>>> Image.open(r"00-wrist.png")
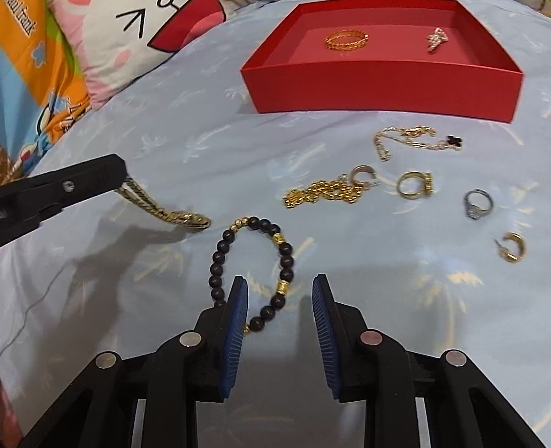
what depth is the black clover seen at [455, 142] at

approx. 6.9 inches

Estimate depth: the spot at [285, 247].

approx. 6.4 inches

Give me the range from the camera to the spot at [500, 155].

approx. 6.2 inches

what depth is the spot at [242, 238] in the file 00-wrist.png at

approx. 7.2 inches

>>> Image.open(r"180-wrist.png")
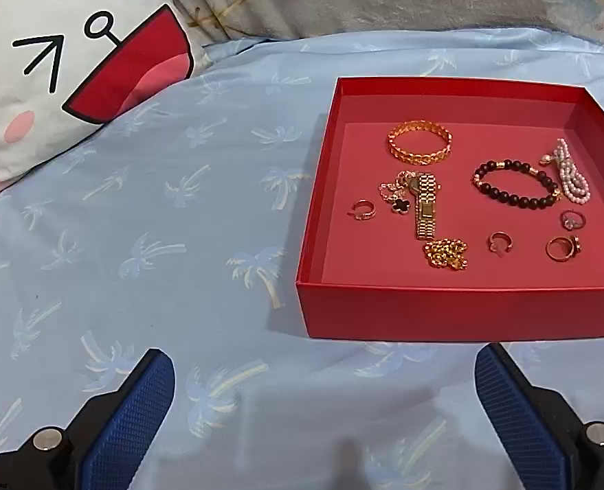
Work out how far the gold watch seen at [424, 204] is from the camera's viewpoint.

approx. 11.7 inches

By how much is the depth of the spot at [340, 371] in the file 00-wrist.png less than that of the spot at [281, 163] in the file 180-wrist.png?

11.6 inches

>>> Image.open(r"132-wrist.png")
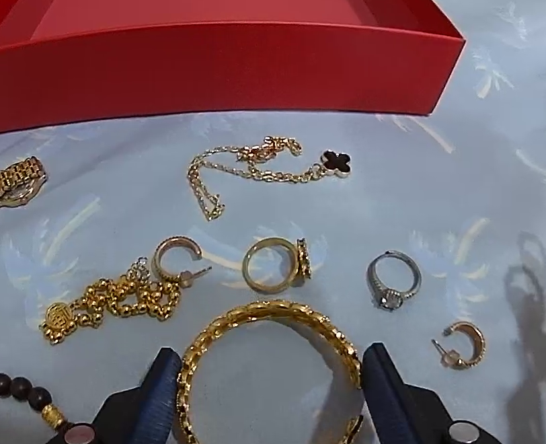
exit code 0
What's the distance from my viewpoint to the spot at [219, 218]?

approx. 6.2 inches

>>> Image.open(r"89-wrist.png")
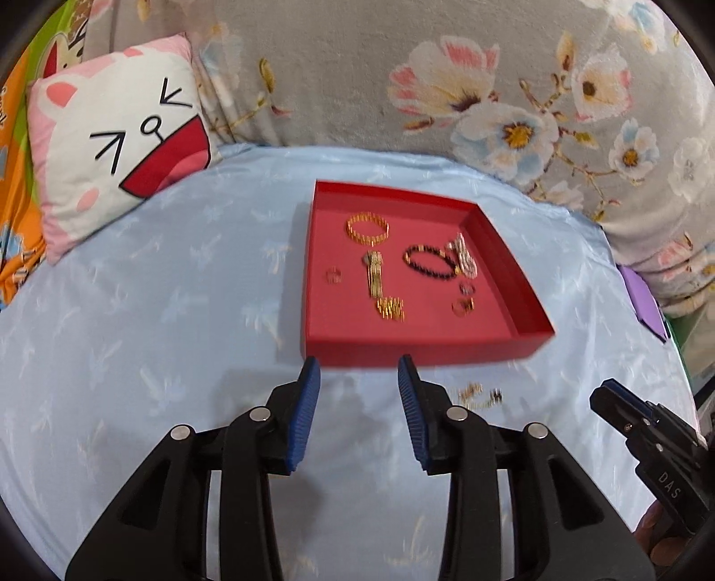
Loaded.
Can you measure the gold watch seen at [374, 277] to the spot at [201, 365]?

approx. 7.7 inches

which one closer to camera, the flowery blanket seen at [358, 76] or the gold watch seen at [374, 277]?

the gold watch

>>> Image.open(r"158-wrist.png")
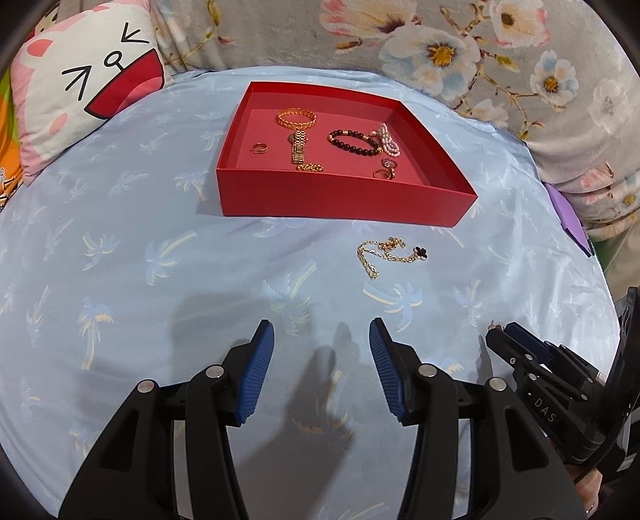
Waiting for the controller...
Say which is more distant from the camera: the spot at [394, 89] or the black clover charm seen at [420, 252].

the spot at [394, 89]

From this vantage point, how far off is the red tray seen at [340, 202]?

approx. 7.9 inches

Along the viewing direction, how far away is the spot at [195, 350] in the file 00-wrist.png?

approx. 2.9 inches

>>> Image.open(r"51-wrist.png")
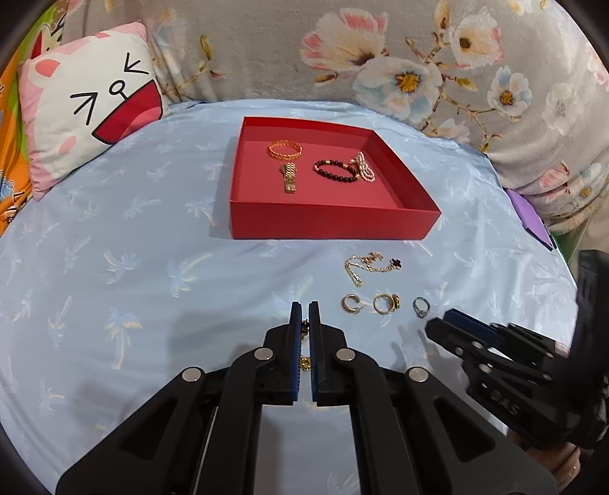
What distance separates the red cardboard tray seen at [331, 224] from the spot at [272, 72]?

approx. 17.3 inches

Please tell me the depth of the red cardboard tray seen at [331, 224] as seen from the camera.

approx. 9.4 inches

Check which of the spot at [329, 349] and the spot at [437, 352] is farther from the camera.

the spot at [437, 352]

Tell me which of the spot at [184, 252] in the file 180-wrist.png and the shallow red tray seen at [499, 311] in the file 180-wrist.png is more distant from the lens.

the spot at [184, 252] in the file 180-wrist.png

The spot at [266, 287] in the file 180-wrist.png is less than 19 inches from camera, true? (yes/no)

yes

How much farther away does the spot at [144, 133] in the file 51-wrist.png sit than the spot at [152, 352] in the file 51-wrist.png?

approx. 8.2 inches

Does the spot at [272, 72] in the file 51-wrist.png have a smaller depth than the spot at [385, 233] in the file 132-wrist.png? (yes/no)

no

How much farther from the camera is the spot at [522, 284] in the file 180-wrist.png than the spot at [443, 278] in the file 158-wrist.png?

1.5 inches

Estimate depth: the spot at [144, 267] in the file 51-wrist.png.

approx. 7.4 inches

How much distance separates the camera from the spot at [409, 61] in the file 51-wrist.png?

approx. 14.6 inches

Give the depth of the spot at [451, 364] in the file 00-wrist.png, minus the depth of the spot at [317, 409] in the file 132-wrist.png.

-2.3 inches

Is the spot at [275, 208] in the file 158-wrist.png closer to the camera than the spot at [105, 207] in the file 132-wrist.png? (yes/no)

no

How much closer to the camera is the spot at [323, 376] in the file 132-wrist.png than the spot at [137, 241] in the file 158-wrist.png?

1.5 inches

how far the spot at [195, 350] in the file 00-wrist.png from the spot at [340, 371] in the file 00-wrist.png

approx. 1.6 inches

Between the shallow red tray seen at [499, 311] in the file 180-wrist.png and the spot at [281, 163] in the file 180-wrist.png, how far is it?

approx. 9.1 inches

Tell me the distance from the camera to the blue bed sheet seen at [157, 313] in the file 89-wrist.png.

approx. 8.7 inches

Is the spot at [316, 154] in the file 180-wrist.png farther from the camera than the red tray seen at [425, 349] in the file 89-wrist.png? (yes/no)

yes

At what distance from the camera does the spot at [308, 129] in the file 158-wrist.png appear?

approx. 12.0 inches

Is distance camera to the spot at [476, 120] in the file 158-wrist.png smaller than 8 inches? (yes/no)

no

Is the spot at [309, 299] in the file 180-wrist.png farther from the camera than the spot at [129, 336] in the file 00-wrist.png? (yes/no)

yes

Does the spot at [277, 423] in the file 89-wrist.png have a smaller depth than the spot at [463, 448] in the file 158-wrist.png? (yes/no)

yes

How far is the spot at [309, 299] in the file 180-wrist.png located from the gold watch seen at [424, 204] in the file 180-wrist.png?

approx. 5.3 inches

